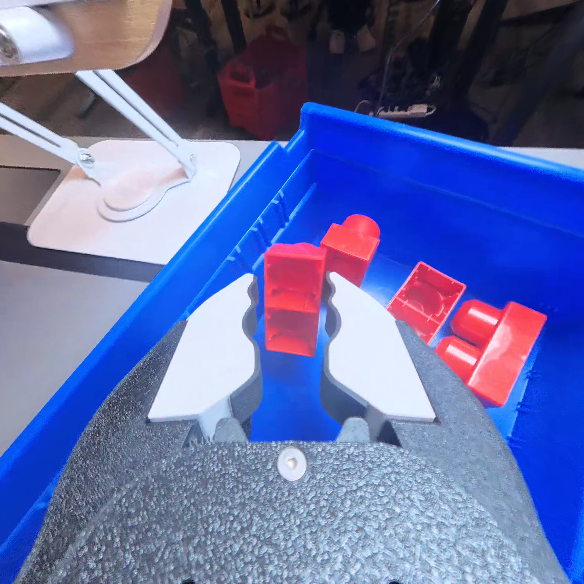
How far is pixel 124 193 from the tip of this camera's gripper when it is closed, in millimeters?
251

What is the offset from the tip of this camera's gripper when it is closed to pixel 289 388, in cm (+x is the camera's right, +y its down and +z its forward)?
(-0.2, 8.0, 3.7)

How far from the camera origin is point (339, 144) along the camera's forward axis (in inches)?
6.02

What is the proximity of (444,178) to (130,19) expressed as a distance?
0.538ft

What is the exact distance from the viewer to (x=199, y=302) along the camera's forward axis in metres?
0.138

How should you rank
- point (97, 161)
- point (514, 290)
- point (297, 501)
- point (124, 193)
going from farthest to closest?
point (97, 161) → point (124, 193) → point (514, 290) → point (297, 501)

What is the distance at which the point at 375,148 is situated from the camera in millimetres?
143

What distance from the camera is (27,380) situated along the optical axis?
0.216m

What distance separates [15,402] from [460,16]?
197.3 cm

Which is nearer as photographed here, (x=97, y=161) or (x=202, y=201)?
(x=202, y=201)

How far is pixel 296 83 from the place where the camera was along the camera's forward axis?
129.2 cm

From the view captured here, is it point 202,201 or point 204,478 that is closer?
point 204,478

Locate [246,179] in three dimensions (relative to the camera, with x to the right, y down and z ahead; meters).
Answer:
(-0.024, -0.060, 0.131)

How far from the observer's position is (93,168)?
30.0cm

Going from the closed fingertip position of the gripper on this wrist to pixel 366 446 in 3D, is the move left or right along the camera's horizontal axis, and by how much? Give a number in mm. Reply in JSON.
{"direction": "right", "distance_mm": 16}

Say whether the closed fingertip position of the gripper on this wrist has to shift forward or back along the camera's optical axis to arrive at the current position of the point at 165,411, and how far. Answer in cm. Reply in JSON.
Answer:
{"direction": "back", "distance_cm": 8.1}

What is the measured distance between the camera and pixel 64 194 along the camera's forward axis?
0.987 feet

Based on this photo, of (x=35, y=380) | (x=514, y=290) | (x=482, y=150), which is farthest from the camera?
(x=35, y=380)

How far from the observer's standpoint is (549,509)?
4.41 inches

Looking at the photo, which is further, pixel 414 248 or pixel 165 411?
pixel 414 248

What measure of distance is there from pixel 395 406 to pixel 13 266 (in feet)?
1.310

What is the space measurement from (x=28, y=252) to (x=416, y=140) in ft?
1.292

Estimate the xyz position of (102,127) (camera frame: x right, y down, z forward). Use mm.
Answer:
(-1298, -1126, 1678)

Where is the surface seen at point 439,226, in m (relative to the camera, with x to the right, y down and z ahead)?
(0.097, -0.043, 0.162)

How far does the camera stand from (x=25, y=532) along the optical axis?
0.108m

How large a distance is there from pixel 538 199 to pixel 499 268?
5.5 cm

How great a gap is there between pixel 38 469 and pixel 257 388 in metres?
0.107
